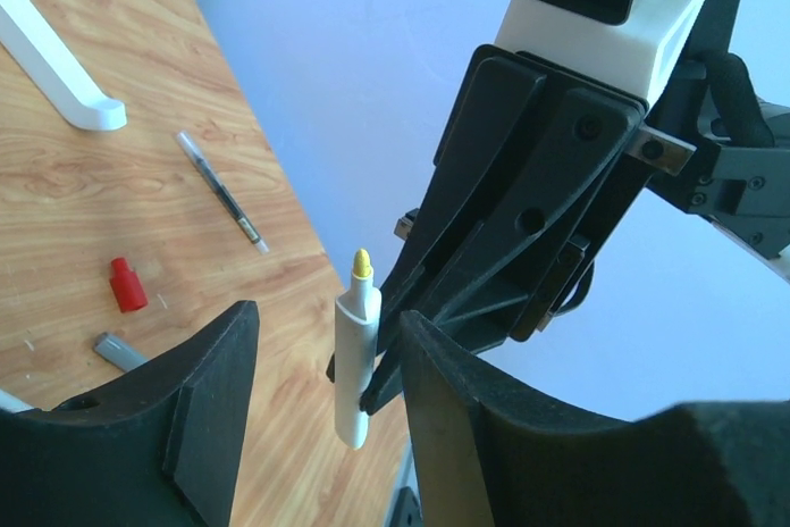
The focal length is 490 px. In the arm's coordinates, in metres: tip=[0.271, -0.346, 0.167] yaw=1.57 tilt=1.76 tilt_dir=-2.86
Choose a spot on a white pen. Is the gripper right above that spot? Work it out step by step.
White pen: at (358, 302)
Spot straight below the gripper: (5, 492)
Error right in the image ≈ -0.010 m (measured in the arm's xy plane; from this camera angle, the point appears right of the landing spot)
Error up in the image ≈ -0.016 m (measured in the arm's xy plane; from this camera angle, the point appears above the landing spot)
Image right, in the arm's axes = (cos(yaw), sin(yaw)) = (cos(1.57), sin(1.57)) = (0.001, 1.000)
Image up, in the arm's axes = (-sin(yaw), cos(yaw)) = (-1.000, 0.001)
Move = error right × image right + error up × image up = -0.010 × (0.001, 1.000) + (-0.016) × (-1.000, 0.001) = (0.016, -0.010) m
Target = tip + move = (0.271, -0.346) + (0.016, -0.010) = (0.287, -0.356) m
Length of the move = √(0.016² + (-0.010)²) = 0.019 m
Lined up (within 0.02 m)? 0.019 < 0.02, so yes
